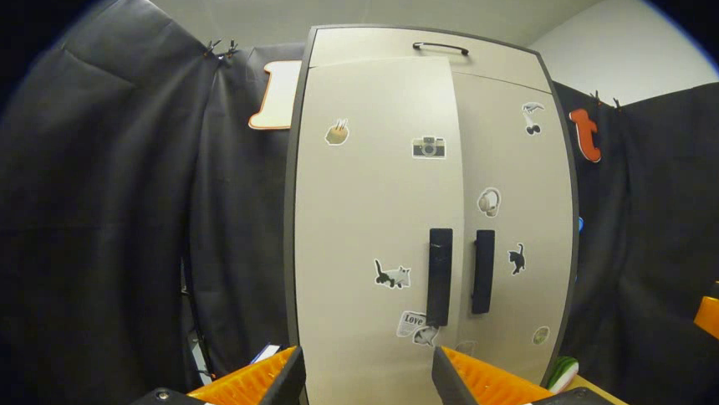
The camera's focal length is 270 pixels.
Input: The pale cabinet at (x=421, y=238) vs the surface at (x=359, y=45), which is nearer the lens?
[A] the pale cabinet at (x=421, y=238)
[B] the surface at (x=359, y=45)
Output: [A]
